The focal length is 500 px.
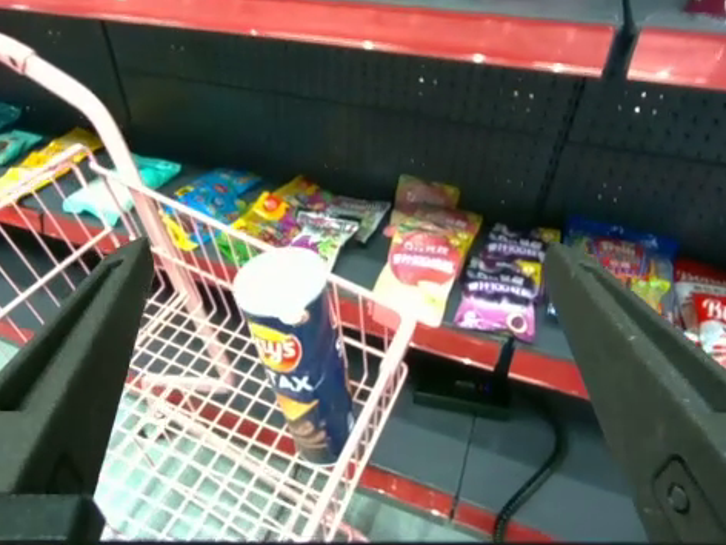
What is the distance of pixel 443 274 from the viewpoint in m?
0.761

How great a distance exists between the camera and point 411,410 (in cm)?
106.2

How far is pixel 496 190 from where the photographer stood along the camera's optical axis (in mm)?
884

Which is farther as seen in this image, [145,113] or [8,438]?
[145,113]

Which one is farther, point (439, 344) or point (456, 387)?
point (456, 387)

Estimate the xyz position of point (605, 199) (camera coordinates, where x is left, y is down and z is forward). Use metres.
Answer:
(-0.387, -0.116, 0.838)

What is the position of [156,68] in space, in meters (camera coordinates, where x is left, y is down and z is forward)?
(0.401, -0.395, 0.932)

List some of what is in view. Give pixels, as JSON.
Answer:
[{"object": "black cable", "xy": [557, 448]}, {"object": "pink cart", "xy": [51, 273]}]

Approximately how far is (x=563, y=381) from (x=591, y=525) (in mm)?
416

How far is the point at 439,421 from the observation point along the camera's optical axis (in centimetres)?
104.8

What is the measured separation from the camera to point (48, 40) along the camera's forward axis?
0.960 m

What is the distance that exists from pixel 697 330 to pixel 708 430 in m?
0.755

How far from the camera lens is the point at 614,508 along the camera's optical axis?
951mm

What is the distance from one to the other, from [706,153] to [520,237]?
270 mm

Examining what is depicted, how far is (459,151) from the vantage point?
85.9 cm

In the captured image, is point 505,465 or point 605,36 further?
point 505,465

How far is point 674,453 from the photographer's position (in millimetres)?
82
